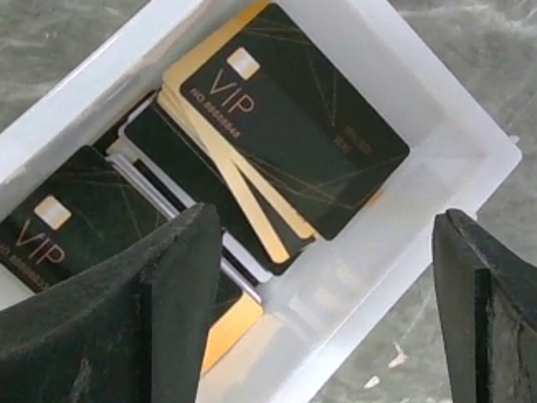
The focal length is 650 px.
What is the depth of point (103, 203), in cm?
24.8
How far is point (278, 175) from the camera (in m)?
0.256
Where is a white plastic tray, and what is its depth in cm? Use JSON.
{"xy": [341, 288], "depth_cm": 22.7}
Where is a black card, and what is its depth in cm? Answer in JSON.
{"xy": [266, 90], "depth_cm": 25.4}
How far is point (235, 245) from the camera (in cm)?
26.2
